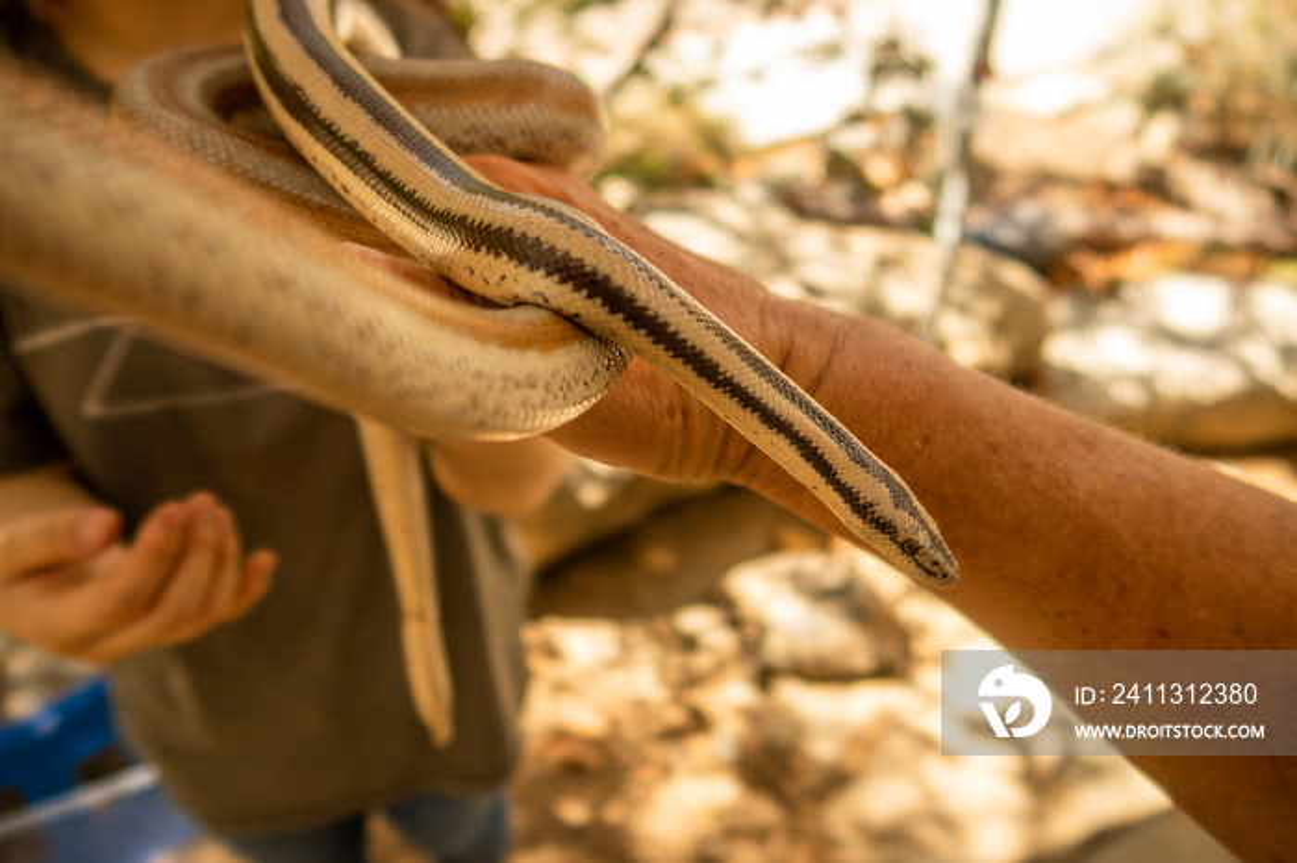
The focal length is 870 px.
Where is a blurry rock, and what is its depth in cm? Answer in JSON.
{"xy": [866, 273], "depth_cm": 95.8}
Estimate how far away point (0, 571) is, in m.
0.324
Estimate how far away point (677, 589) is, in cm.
82.6
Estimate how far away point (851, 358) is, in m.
0.328
